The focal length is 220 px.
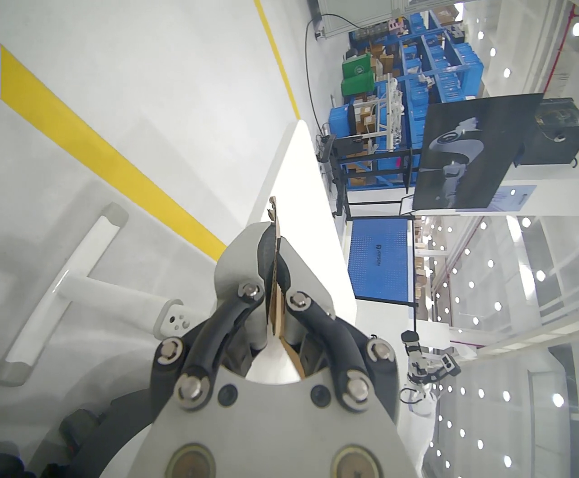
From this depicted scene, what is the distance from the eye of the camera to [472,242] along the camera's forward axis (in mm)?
4494

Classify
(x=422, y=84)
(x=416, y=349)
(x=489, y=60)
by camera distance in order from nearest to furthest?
(x=416, y=349) < (x=422, y=84) < (x=489, y=60)

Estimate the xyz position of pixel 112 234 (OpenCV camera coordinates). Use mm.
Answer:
(-472, -23, 607)

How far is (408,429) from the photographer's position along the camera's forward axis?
650 mm

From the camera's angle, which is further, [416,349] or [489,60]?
[489,60]

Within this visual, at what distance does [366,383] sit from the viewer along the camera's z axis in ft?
0.19

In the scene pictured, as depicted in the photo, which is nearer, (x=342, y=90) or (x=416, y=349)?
(x=416, y=349)

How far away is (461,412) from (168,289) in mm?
7234

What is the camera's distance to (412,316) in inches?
119.40

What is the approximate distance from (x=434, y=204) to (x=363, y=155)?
1.07m

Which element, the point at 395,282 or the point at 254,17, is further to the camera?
the point at 395,282

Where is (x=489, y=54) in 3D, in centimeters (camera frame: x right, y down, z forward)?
(394.0, -348.5, 348.8)

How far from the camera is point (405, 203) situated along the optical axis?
10.102 feet

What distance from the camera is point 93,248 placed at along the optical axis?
0.56 m

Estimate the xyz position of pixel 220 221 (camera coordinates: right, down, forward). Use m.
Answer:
(-0.270, -0.102, 1.050)

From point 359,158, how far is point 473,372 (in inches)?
220.10

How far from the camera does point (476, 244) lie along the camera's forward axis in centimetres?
437.1

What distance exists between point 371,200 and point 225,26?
3207 mm

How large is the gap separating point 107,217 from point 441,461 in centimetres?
835.8

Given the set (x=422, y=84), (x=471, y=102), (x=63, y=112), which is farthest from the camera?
(x=422, y=84)

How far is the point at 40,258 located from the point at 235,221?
77.4 centimetres

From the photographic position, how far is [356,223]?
4178 millimetres

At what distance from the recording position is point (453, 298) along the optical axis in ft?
14.82
